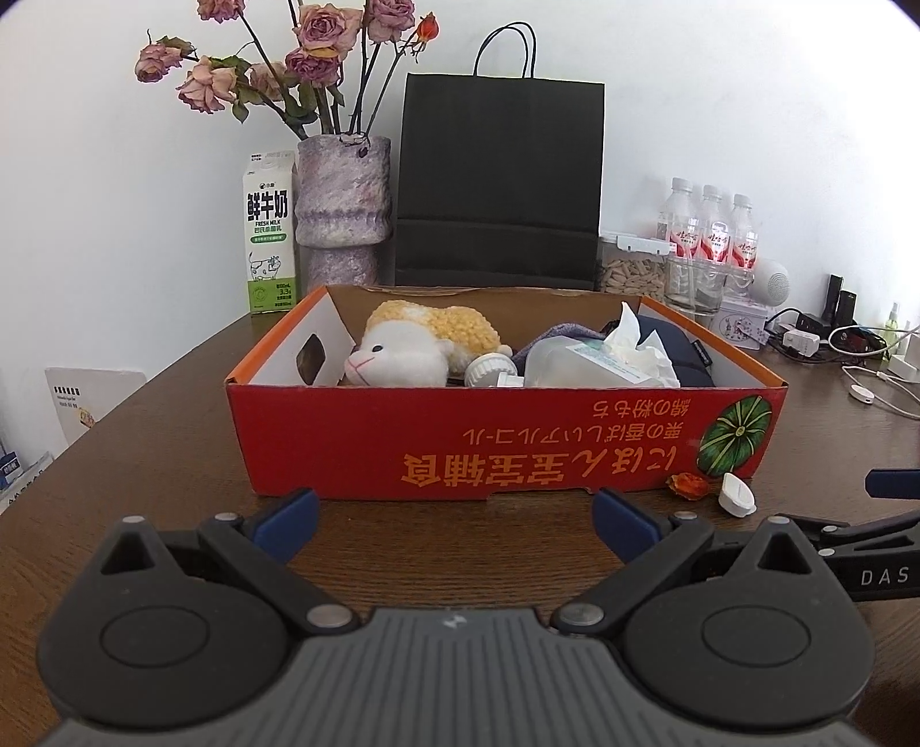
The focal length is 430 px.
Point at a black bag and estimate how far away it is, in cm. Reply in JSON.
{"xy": [499, 159], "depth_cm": 46.7}
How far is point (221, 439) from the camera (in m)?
0.270
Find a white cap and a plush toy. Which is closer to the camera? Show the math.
White cap: pixel (483, 372), depth ≈ 30.3 cm
Plush toy: pixel (410, 346), depth ≈ 25.4 cm
Compare the depths: 25.4 < 30.3
Closer: plush toy
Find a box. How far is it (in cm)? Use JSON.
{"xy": [305, 431], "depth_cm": 19.7}
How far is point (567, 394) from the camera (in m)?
0.196
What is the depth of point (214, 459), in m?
0.247
